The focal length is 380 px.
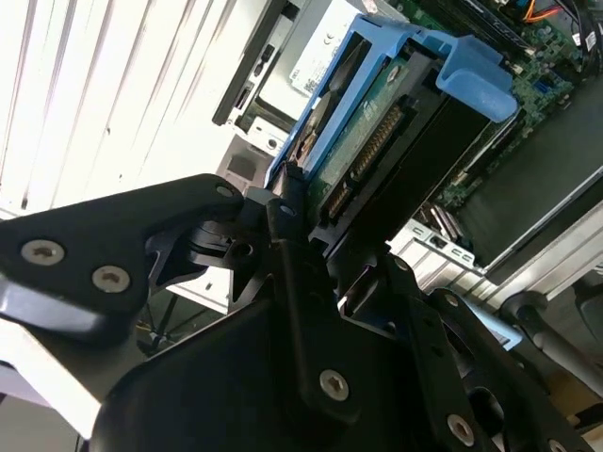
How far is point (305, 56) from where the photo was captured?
314 millimetres

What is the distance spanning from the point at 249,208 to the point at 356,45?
0.108 meters

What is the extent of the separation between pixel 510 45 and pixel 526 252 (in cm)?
23.7

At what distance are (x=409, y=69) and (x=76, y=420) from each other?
0.118m

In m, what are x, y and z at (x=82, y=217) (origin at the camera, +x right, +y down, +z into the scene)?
(-0.046, -0.002, 0.078)

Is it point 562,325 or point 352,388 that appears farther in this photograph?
point 562,325

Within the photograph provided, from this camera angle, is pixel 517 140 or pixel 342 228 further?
pixel 517 140

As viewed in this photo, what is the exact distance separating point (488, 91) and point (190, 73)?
1.479 feet

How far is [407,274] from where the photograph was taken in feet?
0.409

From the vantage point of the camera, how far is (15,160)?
54.6cm

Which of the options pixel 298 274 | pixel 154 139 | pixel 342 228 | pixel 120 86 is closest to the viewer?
pixel 298 274

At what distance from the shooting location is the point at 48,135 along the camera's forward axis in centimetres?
52.3

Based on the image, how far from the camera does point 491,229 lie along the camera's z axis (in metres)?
0.456

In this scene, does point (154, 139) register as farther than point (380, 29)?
Yes

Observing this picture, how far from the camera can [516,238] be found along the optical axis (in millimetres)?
401

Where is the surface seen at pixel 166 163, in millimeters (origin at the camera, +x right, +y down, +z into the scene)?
(-194, -89, 544)

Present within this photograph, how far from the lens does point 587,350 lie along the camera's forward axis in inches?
78.03

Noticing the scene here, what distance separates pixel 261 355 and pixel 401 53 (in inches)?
4.19

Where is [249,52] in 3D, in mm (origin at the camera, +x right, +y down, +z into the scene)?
(-41, -139, 302)

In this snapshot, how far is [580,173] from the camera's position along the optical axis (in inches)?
14.56

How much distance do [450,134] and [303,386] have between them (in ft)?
0.274

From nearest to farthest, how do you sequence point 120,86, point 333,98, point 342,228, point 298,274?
point 298,274 → point 342,228 → point 333,98 → point 120,86

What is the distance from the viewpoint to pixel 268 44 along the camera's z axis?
0.301 metres
